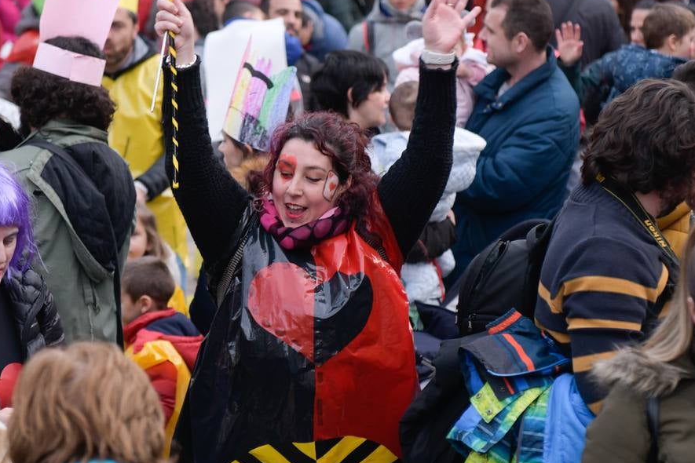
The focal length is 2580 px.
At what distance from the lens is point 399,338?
25.4ft

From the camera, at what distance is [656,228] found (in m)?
6.94

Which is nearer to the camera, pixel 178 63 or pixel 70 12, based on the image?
pixel 178 63

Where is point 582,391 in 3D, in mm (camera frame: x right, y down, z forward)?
(616, 420, 6800)

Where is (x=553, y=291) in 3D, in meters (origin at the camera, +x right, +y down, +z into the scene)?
(0.55, 0.16, 6.90)

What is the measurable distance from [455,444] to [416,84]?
18.2 feet

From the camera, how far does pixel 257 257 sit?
7.71 m

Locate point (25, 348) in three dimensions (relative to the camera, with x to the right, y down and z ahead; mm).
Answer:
(-972, 352, 7783)

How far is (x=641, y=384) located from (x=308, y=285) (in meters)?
2.25

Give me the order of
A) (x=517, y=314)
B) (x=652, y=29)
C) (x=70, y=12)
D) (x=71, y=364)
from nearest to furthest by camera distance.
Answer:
(x=71, y=364), (x=517, y=314), (x=70, y=12), (x=652, y=29)

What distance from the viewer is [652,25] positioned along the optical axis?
14243 millimetres

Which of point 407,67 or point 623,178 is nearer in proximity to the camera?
point 623,178

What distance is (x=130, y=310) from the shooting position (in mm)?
11144

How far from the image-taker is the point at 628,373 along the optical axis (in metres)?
5.53

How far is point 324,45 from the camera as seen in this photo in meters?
20.3

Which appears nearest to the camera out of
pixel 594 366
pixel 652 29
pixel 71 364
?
pixel 71 364

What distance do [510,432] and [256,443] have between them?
0.86 m

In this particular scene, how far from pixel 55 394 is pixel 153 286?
6.35 meters

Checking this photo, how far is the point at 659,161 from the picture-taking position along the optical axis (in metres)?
6.80

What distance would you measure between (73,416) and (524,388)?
100 inches

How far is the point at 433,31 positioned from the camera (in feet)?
26.2

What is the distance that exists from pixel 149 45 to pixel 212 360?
293 inches

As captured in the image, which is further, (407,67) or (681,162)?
(407,67)
